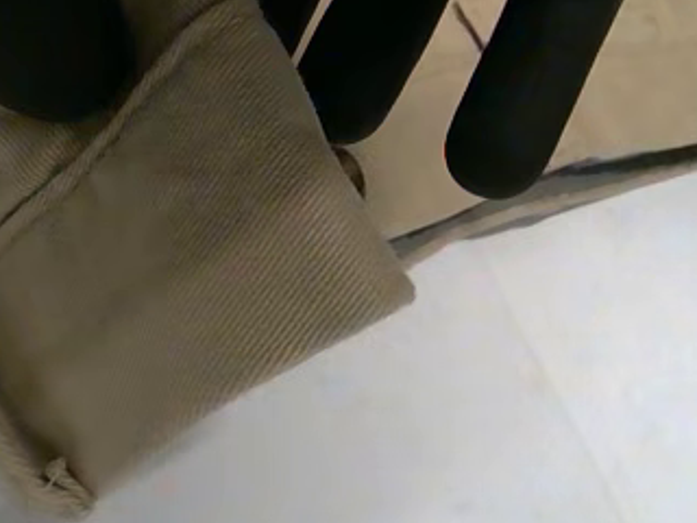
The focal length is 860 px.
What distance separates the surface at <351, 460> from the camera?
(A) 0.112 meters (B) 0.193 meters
(B) 0.193 meters
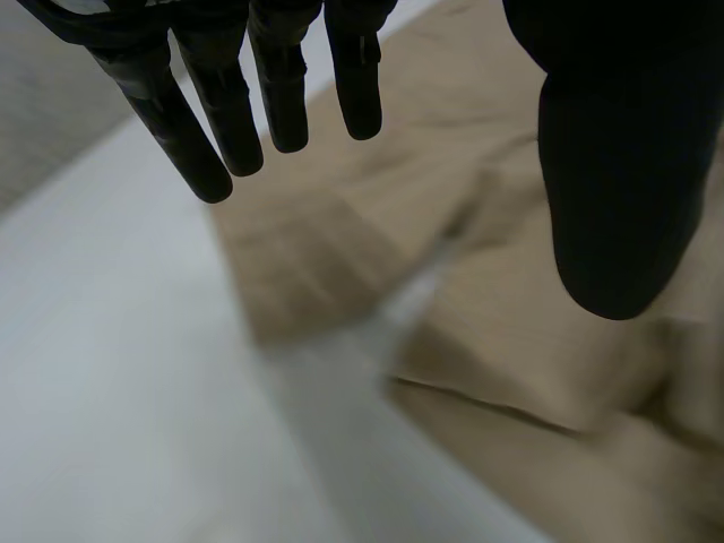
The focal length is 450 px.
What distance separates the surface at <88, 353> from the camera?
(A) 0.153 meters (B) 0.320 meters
(B) 0.320 meters
